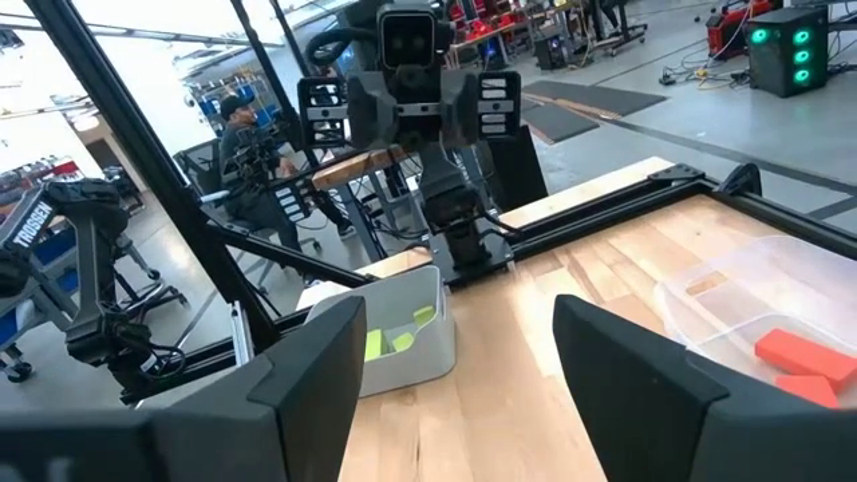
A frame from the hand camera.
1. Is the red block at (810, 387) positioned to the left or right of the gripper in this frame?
Right
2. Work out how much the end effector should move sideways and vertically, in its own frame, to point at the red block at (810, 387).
11 inches to the right and 6 inches down
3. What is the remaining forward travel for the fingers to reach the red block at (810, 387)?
About 7 inches
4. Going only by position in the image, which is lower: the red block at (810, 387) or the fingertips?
The red block at (810, 387)
